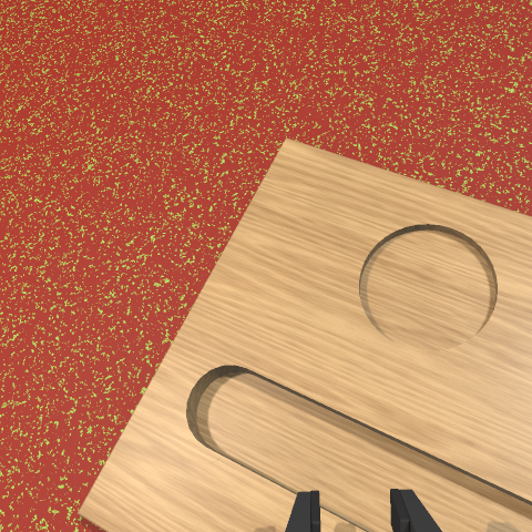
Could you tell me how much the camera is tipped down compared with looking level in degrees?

64

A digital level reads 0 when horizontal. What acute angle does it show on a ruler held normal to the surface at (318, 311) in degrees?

90

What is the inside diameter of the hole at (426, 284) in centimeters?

5

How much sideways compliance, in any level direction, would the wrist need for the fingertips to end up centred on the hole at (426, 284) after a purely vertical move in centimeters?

8

